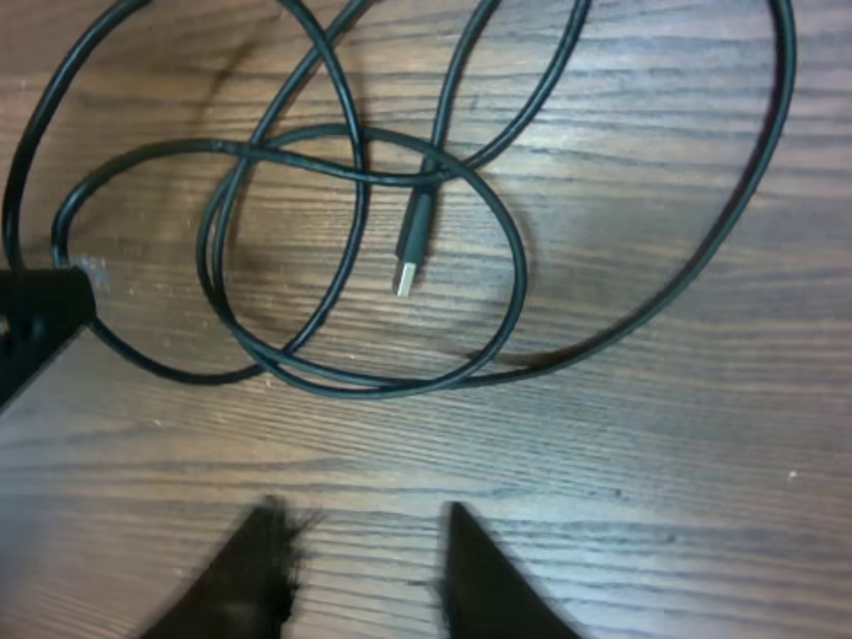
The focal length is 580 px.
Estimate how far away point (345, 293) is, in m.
0.230
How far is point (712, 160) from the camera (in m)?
0.175
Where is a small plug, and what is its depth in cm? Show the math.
Pixel: (421, 205)
Endpoints: (400, 296), (426, 187)
Size in the image = √((426 - 400)² + (296 - 187)²) = 112 px
True size ≈ 3.9 cm
Depth = focal length · true size / size in the image = 580 · 3.9 / 112 = 20.2 cm
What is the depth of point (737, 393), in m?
0.188
